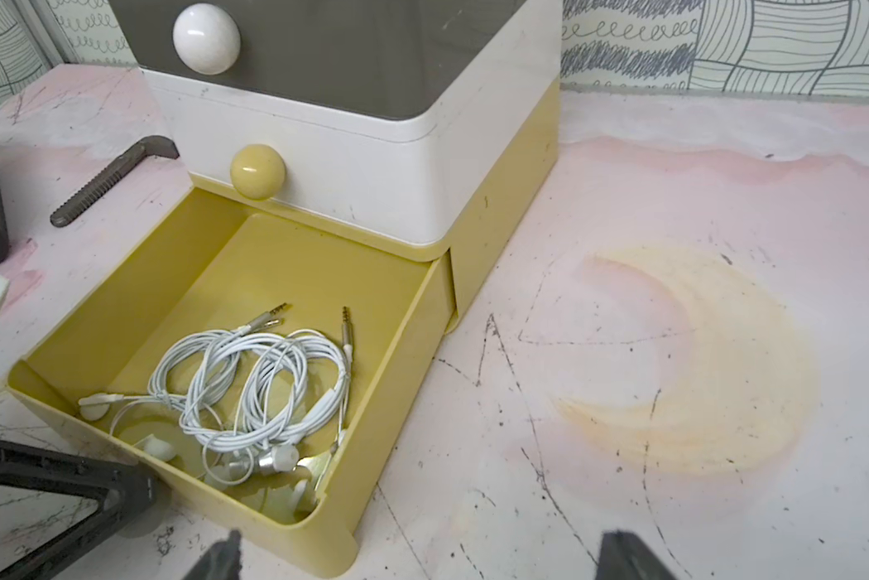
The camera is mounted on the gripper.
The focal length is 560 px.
Question: The white knob at [207, 42] would linger in the frame longest under a pan in which direction, left or right?
Answer: left

Question: For someone facing the lens head-on, which arm, left or right, would have to reach across their body to touch the white knob at [207, 42]?
Answer: left

